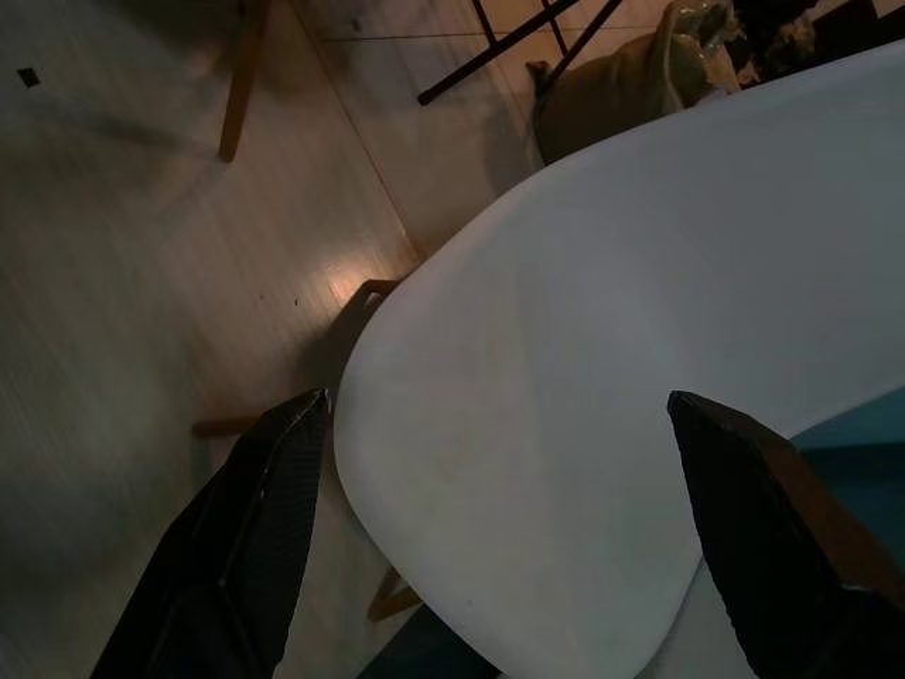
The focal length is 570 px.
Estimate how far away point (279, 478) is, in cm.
8.3
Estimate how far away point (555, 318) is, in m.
0.572
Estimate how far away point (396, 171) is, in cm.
108.8
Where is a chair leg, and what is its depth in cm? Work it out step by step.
Pixel: (388, 601)
Endpoints: (369, 618), (399, 590)
Size in pixels = sqrt((399 - 369)^2 + (618 - 590)^2) = 41 px
Actual size ≈ 5.9 cm
Depth = focal length * actual size / size in pixels = 570 * 5.9 / 41 = 82.0 cm
